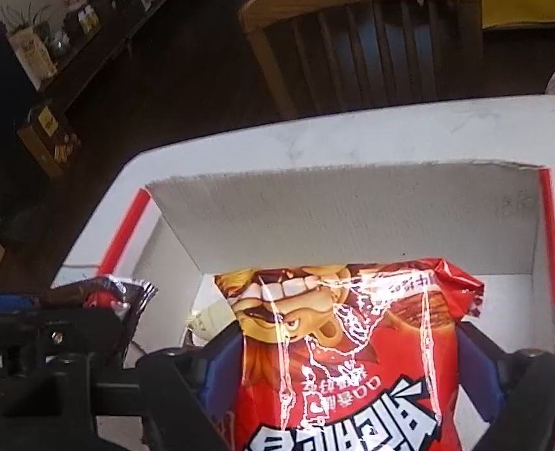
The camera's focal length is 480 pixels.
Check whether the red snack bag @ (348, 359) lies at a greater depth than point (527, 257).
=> No.
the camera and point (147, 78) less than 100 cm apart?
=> No.
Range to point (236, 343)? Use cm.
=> Approx. 12.4 cm.
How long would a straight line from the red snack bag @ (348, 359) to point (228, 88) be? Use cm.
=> Approx. 220.8 cm.
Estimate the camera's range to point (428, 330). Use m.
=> Approx. 0.129 m.
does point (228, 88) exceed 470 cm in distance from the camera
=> No.
